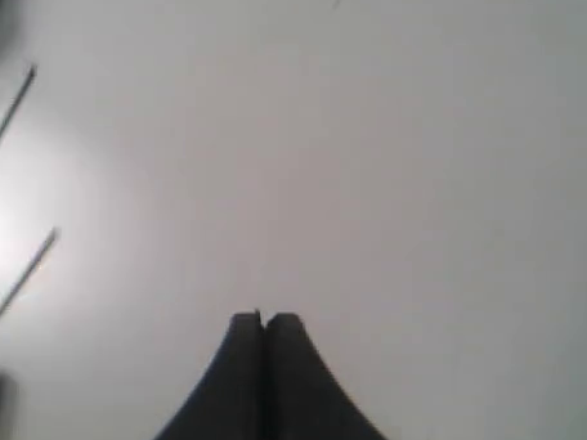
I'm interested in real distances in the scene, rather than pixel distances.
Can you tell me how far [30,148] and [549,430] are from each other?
1.094ft

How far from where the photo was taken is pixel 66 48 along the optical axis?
1.435ft

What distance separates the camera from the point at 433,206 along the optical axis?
25.2cm

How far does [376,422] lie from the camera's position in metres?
0.224

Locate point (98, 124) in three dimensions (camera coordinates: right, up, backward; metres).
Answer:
(-0.119, 0.058, -0.379)

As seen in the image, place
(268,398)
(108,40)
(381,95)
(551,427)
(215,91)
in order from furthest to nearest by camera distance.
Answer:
(108,40), (215,91), (381,95), (551,427), (268,398)

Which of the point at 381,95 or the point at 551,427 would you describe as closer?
the point at 551,427

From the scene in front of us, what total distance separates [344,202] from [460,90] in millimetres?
68

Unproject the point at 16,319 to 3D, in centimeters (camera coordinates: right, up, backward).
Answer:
(-14.6, -5.2, -32.9)

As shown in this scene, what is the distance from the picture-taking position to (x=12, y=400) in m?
0.304

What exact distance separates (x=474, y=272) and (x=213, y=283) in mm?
112

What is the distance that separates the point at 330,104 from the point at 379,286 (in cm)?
9.8

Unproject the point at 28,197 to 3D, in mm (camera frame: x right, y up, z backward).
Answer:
(-159, 13, -374)

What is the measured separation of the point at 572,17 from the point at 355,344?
15.8cm

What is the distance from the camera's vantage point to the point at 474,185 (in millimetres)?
248

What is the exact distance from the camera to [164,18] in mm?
401

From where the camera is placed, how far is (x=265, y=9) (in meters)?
0.356

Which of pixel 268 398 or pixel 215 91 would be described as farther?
pixel 215 91

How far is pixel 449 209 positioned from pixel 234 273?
95 millimetres

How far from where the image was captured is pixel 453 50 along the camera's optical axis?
0.282 metres

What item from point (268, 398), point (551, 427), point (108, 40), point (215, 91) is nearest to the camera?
point (268, 398)

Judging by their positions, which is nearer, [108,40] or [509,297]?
[509,297]

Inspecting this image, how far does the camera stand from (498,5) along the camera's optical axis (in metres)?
0.282
